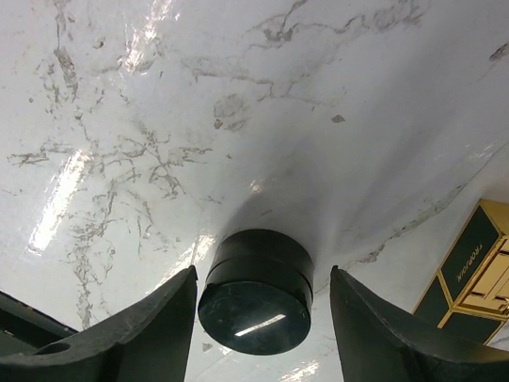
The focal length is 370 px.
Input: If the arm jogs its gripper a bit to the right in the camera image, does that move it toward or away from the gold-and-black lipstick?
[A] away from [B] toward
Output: B
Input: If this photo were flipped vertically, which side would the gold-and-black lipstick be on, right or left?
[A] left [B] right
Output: B
